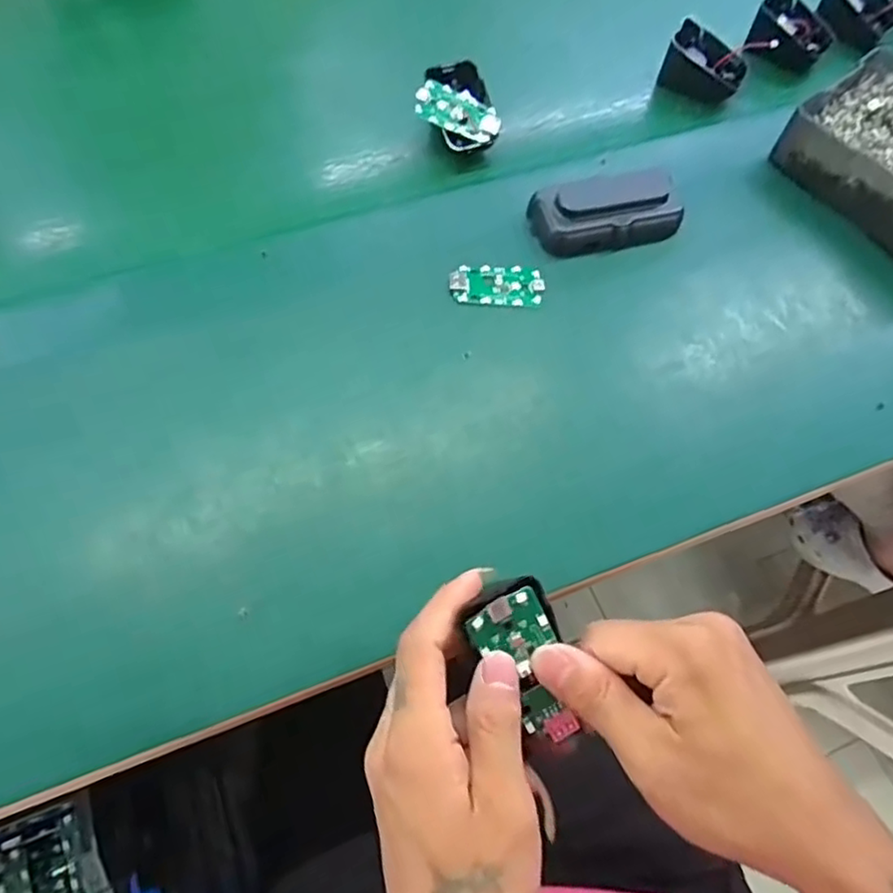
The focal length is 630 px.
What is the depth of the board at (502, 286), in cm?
43.3
